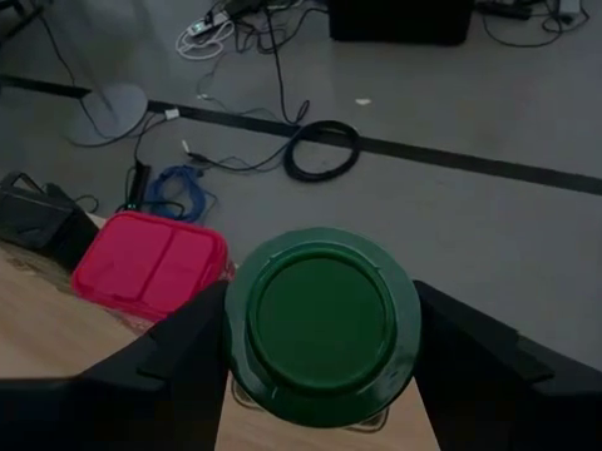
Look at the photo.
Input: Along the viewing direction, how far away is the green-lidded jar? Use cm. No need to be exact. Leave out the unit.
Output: 8
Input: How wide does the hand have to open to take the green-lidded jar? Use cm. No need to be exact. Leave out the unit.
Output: 4
